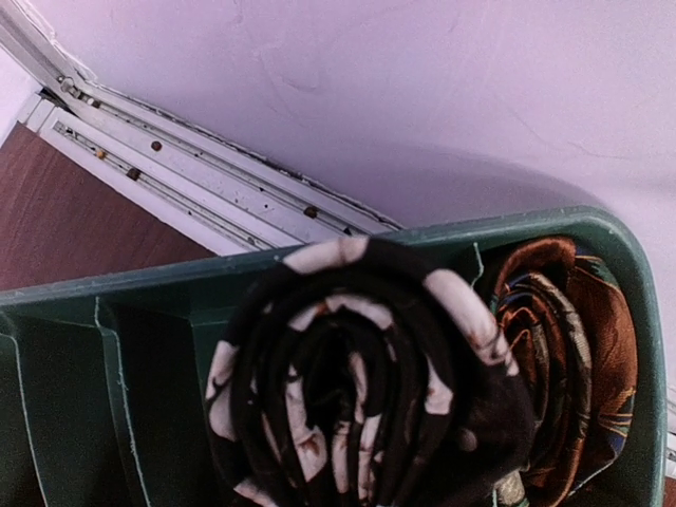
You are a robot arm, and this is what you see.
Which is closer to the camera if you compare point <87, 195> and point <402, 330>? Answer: The closer one is point <402, 330>.
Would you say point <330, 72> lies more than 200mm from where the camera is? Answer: no
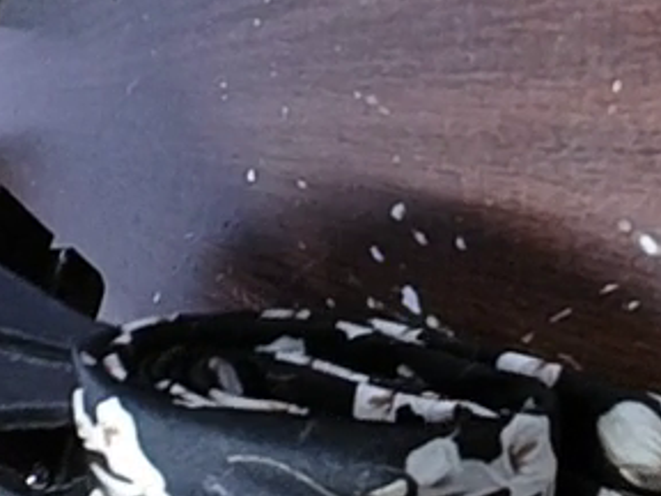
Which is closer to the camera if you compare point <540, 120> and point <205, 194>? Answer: The closer one is point <540, 120>.
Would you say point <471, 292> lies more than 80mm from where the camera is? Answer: yes
